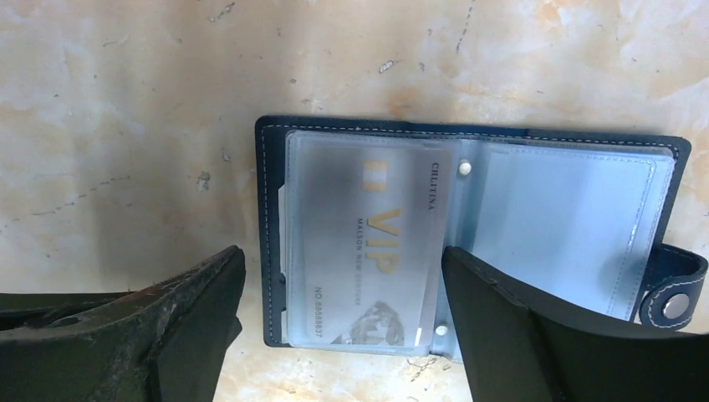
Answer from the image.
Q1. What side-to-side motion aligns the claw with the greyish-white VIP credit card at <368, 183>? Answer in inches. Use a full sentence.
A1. To be in line with the greyish-white VIP credit card at <368, 183>, the fingertips should slide 0.4 in right.

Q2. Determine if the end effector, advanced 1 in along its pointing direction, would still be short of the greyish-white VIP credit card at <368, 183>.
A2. Nope

